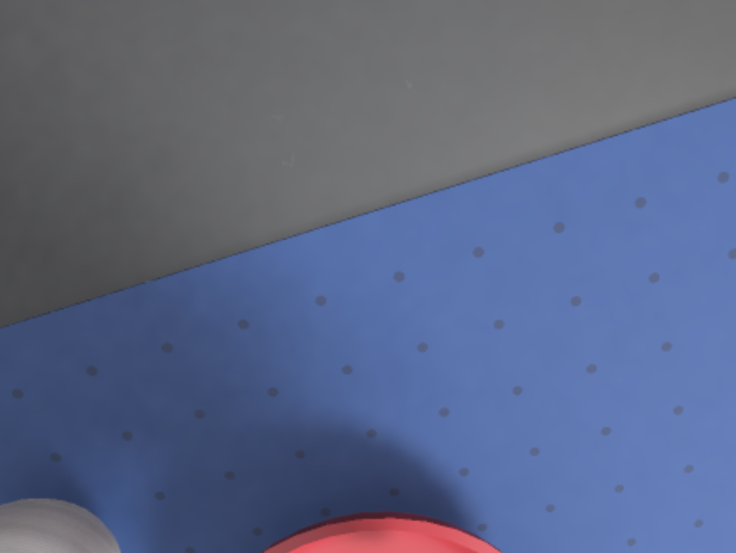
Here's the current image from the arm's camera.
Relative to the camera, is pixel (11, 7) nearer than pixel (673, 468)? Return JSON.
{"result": true}
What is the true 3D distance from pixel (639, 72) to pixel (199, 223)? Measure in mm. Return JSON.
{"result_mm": 90}
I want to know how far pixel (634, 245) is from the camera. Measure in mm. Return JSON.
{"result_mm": 137}
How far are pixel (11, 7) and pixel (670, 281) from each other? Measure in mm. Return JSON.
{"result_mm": 137}
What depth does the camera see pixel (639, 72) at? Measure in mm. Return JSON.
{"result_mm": 125}
